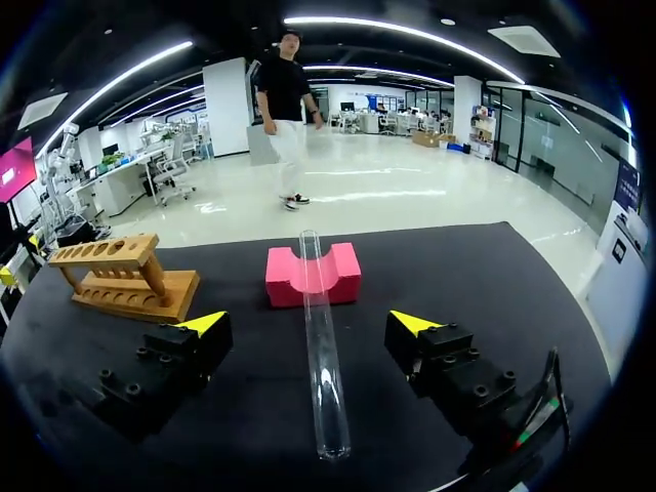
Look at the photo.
Find which of the surface at column 450, row 111 and the surface at column 223, row 227 lies farther from the camera.

surface at column 450, row 111

Measure the surface at column 331, row 191 to the surface at column 450, row 111, straight line. (in centimetres) Leave out the unit.

551

what depth is the surface at column 420, row 136 at
(in centimetres) Leave out the unit.

481

Estimate the camera's range to the surface at column 284, row 256. (in centimetres) Leave out the unit.

19

